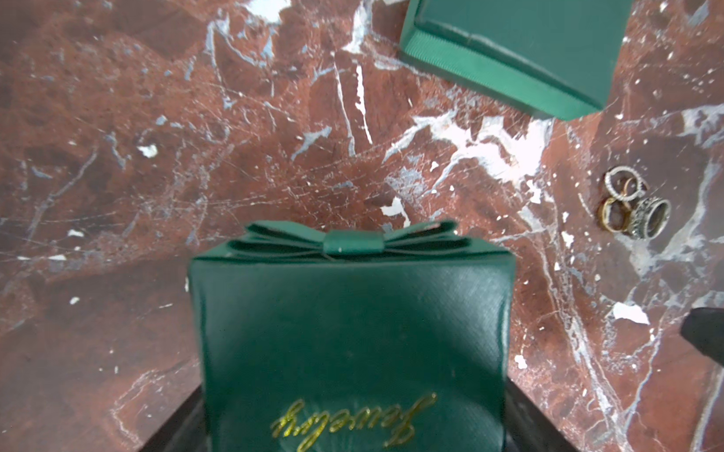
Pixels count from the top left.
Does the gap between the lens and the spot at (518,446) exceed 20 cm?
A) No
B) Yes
A
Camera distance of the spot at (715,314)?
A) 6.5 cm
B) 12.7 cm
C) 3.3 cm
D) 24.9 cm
B
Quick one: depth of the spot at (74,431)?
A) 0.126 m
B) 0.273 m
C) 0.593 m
A
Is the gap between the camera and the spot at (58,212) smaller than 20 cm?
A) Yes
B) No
A
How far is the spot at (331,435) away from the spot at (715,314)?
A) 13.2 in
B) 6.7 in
B
